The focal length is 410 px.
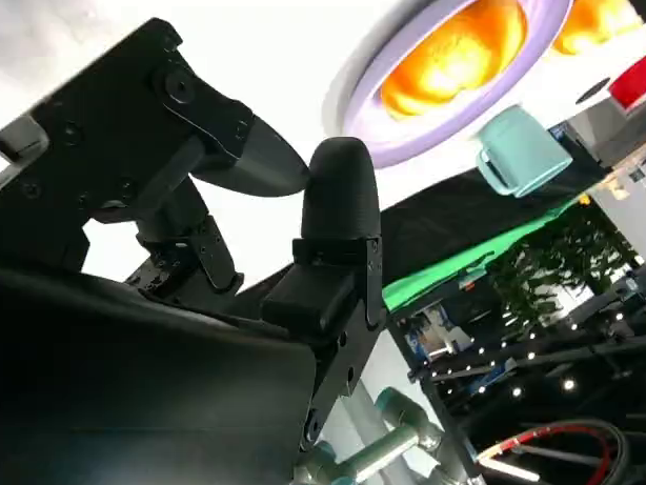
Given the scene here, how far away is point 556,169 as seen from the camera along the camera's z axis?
49.2 cm

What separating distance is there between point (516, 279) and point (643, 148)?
2.480m

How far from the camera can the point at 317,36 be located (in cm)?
22.6

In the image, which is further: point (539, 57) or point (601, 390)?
point (601, 390)

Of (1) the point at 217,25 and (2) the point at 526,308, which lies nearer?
(1) the point at 217,25

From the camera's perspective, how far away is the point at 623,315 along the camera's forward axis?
4.096 meters

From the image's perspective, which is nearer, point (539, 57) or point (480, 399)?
point (539, 57)

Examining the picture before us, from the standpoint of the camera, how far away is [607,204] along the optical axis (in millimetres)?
2579

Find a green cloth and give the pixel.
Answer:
(439,275)

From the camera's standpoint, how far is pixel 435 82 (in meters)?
0.261

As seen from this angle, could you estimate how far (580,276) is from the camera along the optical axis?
3.949 m

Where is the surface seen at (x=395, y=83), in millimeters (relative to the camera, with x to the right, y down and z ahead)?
(47, -104, 270)

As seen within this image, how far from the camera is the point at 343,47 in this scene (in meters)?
0.245

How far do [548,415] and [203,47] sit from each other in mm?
5334

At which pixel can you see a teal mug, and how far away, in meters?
(517,153), 0.496 meters

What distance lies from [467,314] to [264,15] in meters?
3.579

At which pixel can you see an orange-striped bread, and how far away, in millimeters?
(453,54), 247 millimeters

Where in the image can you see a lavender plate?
[366, 125]

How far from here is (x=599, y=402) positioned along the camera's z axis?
4.196m

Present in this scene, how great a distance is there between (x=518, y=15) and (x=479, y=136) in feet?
0.985

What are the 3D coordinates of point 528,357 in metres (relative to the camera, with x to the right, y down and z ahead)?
(2.267, 1.268, 4.507)
